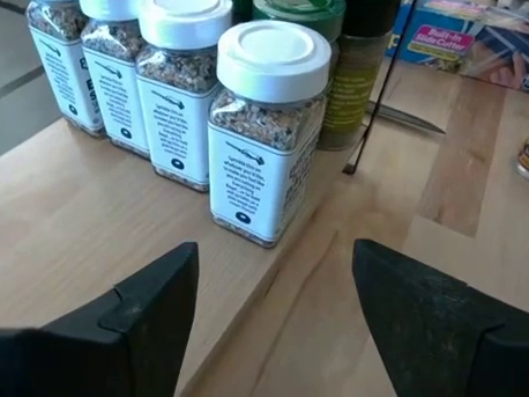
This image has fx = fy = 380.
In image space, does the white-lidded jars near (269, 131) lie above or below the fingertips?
The white-lidded jars near (269, 131) appears above the fingertips in the photo.
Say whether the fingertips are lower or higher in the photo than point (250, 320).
The fingertips are higher in the photo.
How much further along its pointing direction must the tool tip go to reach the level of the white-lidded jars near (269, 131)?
Around 57 mm forward.
